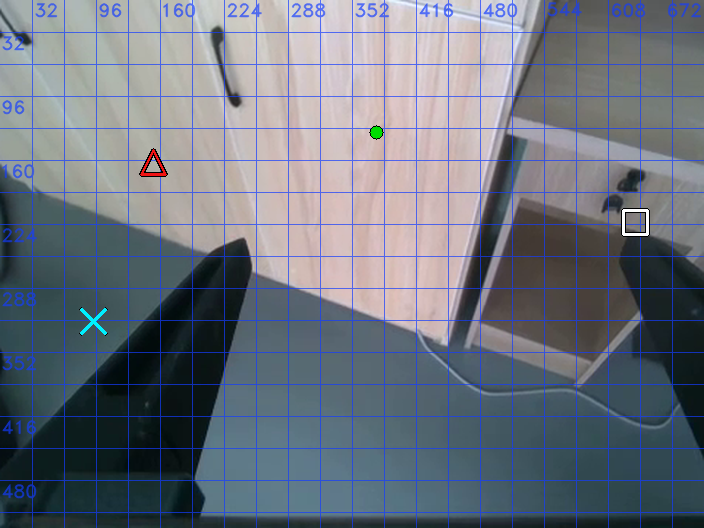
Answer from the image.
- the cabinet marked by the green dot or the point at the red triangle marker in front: The cabinet marked by the green dot.
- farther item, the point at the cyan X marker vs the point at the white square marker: The point at the cyan X marker.
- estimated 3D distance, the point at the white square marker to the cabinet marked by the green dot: 37.6cm.
